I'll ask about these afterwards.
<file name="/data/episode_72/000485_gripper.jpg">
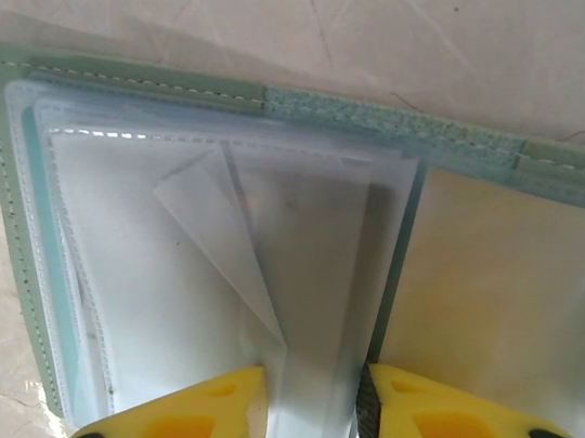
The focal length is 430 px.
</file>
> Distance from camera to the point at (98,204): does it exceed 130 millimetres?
No.
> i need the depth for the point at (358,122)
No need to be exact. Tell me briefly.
I'd estimate 73 millimetres.
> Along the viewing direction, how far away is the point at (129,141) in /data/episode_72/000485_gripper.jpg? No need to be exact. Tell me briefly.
Maybe 71 millimetres.
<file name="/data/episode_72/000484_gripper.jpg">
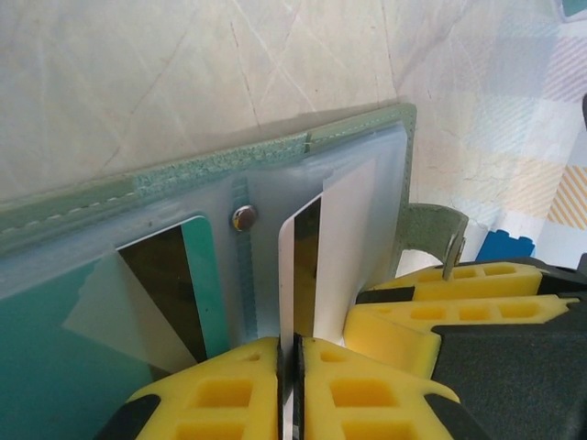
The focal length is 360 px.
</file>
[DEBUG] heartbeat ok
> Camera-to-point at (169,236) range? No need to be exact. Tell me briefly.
Approximately 64 millimetres.
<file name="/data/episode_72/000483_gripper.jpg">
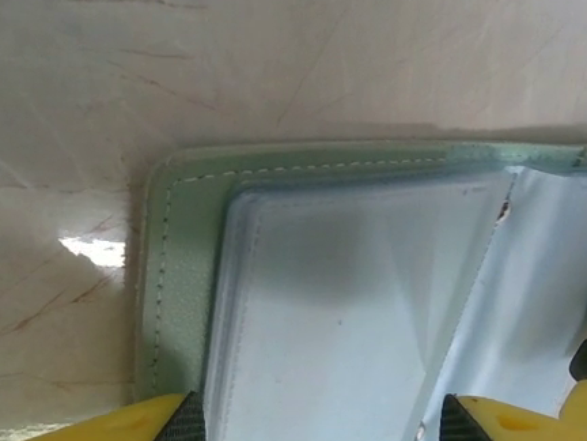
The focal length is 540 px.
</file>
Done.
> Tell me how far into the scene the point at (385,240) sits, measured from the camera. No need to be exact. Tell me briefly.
Depth: 98 millimetres.
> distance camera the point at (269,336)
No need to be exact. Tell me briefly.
That's 95 millimetres.
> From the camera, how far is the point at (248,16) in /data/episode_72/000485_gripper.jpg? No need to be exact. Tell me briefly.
It's about 73 millimetres away.
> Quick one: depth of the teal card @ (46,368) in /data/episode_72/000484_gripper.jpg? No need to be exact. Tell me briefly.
53 millimetres, roughly.
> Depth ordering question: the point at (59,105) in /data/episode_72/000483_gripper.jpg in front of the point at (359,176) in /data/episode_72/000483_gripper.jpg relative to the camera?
Yes.
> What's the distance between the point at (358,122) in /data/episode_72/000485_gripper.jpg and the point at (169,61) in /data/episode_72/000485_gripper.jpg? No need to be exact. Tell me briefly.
roughly 37 millimetres
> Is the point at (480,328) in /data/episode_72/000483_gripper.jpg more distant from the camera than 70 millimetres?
Yes.
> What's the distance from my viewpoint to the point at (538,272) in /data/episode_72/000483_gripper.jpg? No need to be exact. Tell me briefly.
Roughly 130 millimetres.
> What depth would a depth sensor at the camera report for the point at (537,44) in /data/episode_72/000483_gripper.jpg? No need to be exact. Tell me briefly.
The point at (537,44) in /data/episode_72/000483_gripper.jpg sits about 106 millimetres away.
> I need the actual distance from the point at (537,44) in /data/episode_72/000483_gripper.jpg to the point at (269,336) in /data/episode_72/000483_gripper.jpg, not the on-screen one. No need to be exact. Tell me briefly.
roughly 79 millimetres
